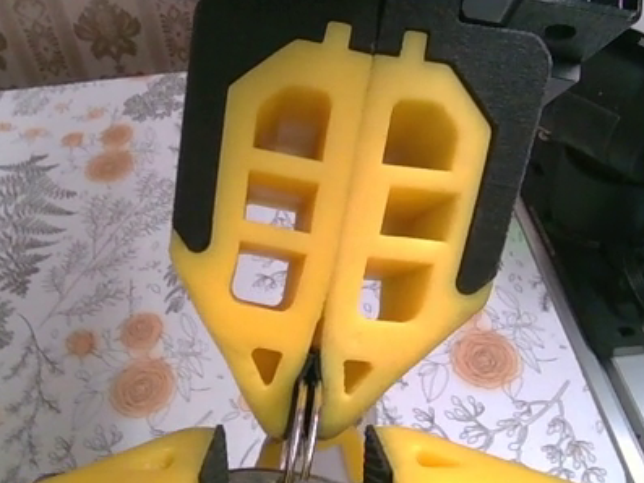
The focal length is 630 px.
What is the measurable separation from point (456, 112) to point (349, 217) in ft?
0.073

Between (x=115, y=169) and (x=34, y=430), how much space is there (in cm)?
22.9

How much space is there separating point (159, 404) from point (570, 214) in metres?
0.277

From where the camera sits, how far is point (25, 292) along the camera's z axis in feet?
1.396

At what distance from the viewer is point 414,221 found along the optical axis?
108 mm

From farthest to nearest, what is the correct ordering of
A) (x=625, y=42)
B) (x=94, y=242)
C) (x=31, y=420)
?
(x=94, y=242)
(x=31, y=420)
(x=625, y=42)

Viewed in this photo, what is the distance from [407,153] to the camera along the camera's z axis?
10.8 centimetres

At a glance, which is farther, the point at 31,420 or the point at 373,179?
the point at 31,420

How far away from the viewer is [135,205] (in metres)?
0.481

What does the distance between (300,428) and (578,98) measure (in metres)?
0.299

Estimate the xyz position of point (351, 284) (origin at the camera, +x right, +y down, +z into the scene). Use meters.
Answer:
(0.004, 0.007, 0.098)

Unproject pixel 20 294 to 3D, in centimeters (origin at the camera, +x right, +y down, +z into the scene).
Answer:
(-20.9, 3.7, 42.6)

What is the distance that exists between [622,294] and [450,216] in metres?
0.336

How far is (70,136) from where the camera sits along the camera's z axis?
544 millimetres

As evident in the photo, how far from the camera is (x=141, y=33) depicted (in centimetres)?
63.3

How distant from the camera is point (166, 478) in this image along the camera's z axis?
74 mm

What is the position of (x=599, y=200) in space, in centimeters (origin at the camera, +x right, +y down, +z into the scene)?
(16.5, -2.5, 38.6)

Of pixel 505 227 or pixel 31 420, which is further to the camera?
pixel 31 420

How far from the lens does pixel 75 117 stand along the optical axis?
0.563 meters

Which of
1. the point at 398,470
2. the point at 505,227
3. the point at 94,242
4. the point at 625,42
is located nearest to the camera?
the point at 398,470

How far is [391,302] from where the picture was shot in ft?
0.372

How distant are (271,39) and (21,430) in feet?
1.124

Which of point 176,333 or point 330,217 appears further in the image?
point 176,333
